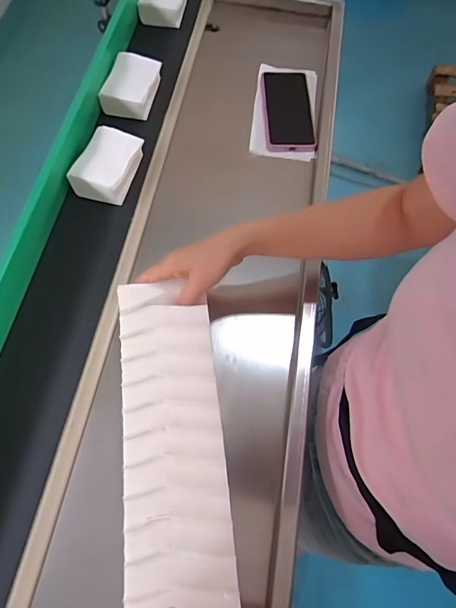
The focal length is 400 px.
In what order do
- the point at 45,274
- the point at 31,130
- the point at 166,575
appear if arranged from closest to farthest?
the point at 166,575 → the point at 45,274 → the point at 31,130

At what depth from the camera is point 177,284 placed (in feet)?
1.497

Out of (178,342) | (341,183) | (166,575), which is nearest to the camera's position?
(166,575)

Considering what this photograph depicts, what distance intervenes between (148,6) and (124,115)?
0.249 m

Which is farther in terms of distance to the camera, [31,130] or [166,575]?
[31,130]

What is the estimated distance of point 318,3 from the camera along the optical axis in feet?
2.515

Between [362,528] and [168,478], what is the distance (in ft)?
0.773

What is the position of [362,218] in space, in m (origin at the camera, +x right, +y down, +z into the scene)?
(0.145, -0.092, 0.429)

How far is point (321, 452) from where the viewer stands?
1.580 ft

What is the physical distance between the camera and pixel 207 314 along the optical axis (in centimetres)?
44.5

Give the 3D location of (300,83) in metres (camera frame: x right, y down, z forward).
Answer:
(0.130, -0.394, 0.712)

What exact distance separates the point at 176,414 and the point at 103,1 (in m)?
0.777

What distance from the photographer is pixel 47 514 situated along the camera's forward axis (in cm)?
41.9

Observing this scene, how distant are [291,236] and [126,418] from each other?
255 millimetres

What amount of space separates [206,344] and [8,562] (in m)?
0.370

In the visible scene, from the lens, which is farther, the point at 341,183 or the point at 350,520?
the point at 341,183

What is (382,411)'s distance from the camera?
0.369 metres

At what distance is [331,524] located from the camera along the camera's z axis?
1.793 feet

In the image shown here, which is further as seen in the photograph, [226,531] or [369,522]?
[369,522]

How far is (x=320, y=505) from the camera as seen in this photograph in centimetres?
56.6

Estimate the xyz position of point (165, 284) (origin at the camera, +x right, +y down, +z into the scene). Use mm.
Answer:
(-72, -22, 457)

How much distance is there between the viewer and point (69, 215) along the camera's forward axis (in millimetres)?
583

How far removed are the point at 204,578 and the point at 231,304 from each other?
31.6 centimetres
